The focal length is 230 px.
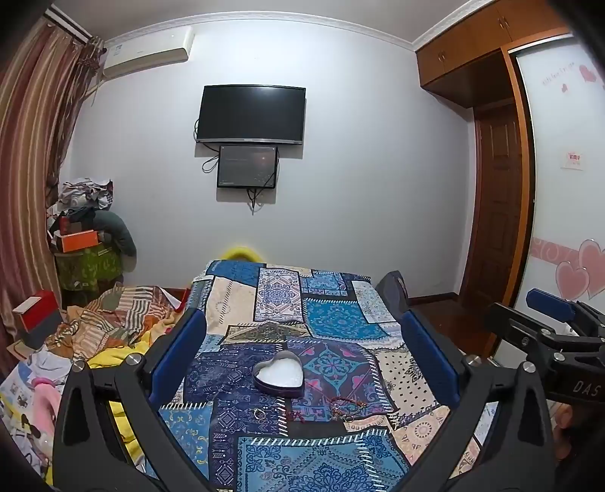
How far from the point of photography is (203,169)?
1457mm

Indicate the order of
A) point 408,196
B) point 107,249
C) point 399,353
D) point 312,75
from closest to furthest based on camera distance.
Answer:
point 399,353
point 107,249
point 312,75
point 408,196

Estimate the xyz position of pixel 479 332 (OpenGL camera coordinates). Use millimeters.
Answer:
(1514, -761, -1471)

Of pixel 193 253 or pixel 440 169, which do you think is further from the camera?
pixel 440 169

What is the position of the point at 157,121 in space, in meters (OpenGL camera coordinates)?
(-1.095, 0.917, -1.307)

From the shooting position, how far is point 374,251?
179.4 cm

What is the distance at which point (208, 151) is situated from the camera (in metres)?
1.44

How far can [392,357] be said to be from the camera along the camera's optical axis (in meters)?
0.47

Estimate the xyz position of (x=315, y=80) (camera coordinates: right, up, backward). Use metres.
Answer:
(0.088, 1.228, -1.440)

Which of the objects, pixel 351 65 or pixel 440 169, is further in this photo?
pixel 440 169

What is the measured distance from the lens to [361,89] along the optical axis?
1505 mm

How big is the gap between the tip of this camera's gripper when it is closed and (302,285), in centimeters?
80.8

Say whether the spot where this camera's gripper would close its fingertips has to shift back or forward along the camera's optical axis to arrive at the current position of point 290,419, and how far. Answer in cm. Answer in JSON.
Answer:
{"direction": "forward", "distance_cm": 17.6}

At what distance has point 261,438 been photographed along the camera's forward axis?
25.6cm

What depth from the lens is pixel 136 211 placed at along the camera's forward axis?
1.41 m

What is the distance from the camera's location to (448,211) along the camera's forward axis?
184.6 cm

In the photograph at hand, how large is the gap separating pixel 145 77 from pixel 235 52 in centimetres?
77.4

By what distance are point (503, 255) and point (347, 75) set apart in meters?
1.96

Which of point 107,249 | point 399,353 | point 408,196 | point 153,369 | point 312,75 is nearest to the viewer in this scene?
point 153,369

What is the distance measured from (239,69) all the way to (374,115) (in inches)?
43.45

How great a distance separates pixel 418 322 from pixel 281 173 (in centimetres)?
156.5

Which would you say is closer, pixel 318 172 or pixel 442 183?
pixel 318 172

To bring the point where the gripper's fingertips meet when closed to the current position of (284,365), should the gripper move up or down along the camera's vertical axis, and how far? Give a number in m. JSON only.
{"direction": "down", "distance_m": 0.206}

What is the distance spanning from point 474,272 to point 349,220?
1376 mm

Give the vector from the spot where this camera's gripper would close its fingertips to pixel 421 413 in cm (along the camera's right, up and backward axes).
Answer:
(20.6, -26.0, -15.4)

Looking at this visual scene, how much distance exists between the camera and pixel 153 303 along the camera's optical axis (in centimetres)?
91.3

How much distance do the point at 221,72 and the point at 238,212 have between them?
3.632ft
